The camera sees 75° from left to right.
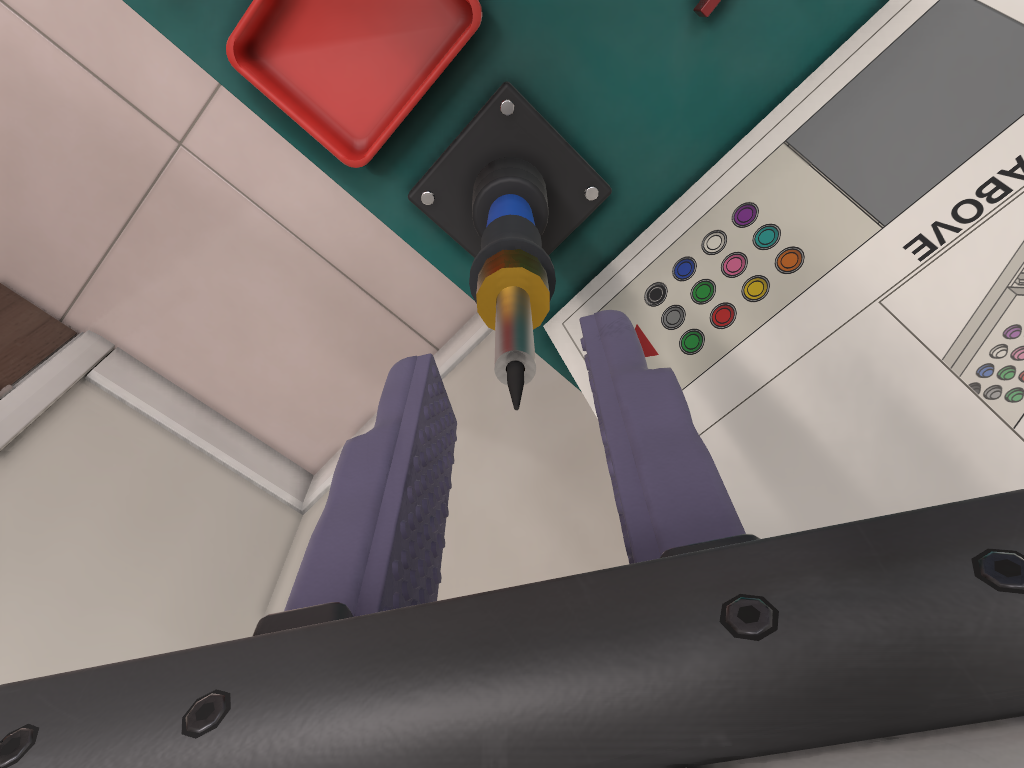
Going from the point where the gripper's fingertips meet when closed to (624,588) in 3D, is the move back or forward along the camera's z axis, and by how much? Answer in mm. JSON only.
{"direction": "back", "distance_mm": 90}

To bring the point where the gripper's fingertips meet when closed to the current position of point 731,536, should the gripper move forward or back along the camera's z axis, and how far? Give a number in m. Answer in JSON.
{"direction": "back", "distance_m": 0.073}

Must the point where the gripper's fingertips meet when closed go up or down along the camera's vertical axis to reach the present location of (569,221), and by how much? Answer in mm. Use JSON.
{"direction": "up", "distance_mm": 69}

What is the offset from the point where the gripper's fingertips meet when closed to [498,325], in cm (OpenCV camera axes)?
(-0.4, -1.2, 1.5)

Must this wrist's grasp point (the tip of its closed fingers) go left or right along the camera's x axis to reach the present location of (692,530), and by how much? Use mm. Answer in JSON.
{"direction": "right", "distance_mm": 22}

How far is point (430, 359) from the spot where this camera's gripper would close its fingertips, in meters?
0.02

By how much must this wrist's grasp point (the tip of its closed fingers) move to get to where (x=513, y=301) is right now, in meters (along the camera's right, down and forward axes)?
(0.000, -0.019, 0.023)

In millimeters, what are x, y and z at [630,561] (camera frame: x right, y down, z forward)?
(16, 24, 90)

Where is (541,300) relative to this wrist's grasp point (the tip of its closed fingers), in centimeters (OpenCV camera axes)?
(0.7, -2.1, 3.4)

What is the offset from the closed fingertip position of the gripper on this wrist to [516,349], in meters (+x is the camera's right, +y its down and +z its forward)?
(0.000, -0.005, -0.001)

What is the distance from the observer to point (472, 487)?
2.560 ft

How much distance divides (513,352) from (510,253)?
0.05 m

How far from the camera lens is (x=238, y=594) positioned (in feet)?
3.53

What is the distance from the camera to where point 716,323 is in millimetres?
265

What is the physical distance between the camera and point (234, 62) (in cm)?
25.1

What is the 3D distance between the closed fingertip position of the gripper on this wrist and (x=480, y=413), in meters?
0.76

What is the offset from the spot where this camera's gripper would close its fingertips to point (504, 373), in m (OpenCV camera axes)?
(-0.003, 0.000, 0.001)

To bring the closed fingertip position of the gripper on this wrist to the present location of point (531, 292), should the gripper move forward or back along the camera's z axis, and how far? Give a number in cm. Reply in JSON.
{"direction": "forward", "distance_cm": 3.3}
